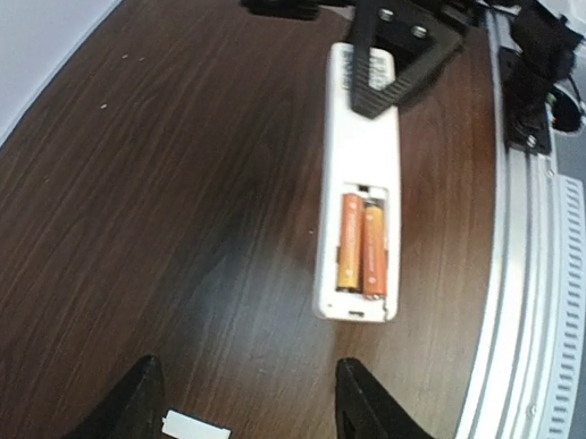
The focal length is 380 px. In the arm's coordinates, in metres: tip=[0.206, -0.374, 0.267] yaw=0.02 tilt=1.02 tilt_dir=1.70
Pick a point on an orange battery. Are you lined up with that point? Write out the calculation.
Orange battery: at (352, 205)
Where the gripper would land if lowered vertically: (294, 394)
Offset right in the picture ≈ 0.039 m
Offset up in the picture ≈ 0.074 m
Picture right, in the arm's axes = (cos(yaw), sin(yaw)) = (cos(0.02), sin(0.02)) = (1.000, 0.020)
Picture up, in the arm's axes = (-sin(yaw), cos(yaw)) = (-0.020, 1.000)
Move = offset right × picture right + offset up × picture up = 0.039 × (1.000, 0.020) + 0.074 × (-0.020, 1.000) = (0.038, 0.075) m
Target = tip + move = (0.206, -0.374) + (0.038, 0.075) = (0.244, -0.299) m
Distance to move = √(0.038² + 0.075²) = 0.084 m
Lined up (within 0.02 m)? 0.084 ≥ 0.02, so no
